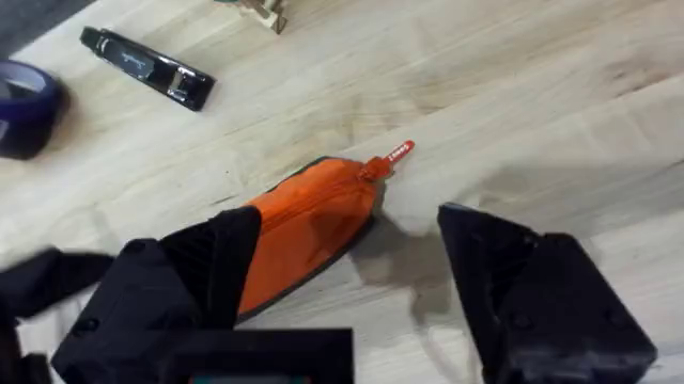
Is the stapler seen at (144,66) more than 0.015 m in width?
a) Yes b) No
a)
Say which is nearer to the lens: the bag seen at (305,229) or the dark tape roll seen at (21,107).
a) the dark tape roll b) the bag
b)
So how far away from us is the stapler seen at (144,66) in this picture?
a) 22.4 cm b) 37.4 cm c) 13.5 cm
b)
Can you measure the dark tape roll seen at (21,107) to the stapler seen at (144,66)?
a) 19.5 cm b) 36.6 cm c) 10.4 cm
a)
